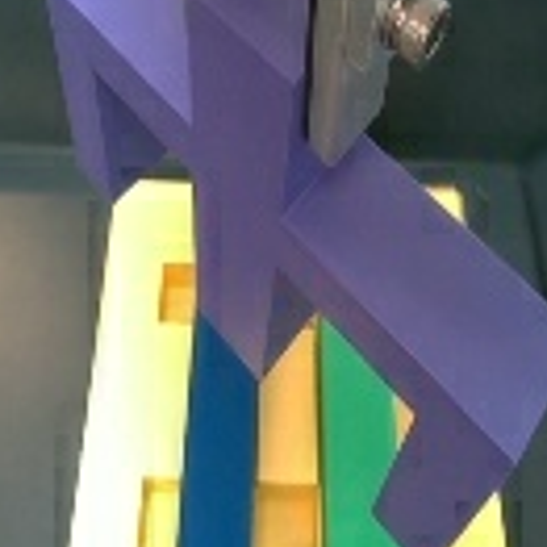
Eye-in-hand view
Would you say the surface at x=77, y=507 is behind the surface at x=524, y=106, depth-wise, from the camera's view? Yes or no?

no

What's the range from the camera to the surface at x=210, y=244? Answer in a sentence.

The distance between the camera and the surface at x=210, y=244 comes out to 19.3 cm.

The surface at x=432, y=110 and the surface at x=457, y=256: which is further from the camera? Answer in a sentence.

Comparing how far the surface at x=432, y=110 and the surface at x=457, y=256 are from the camera, the farther is the surface at x=432, y=110.

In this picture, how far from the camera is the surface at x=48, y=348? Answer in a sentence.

The z-distance from the camera to the surface at x=48, y=348 is 44.7 cm.

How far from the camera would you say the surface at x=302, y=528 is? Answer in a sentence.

The z-distance from the camera to the surface at x=302, y=528 is 38.1 cm.

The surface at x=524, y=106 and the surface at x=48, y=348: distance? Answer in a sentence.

The surface at x=524, y=106 and the surface at x=48, y=348 are 36.9 cm apart.

